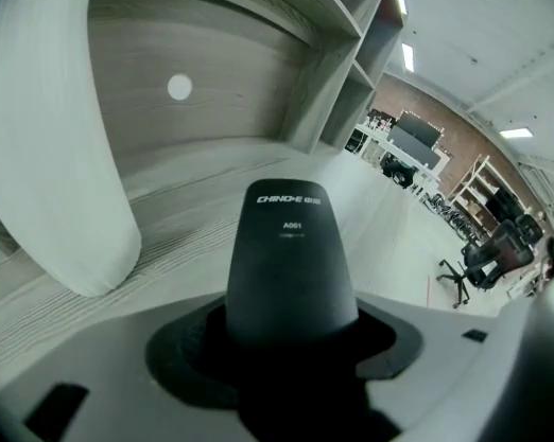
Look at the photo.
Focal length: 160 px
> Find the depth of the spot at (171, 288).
117 mm from the camera.
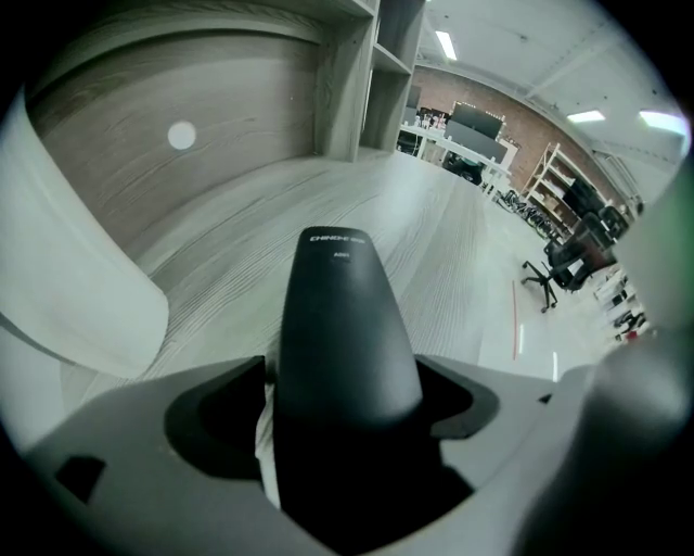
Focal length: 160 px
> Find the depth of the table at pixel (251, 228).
168 mm from the camera.
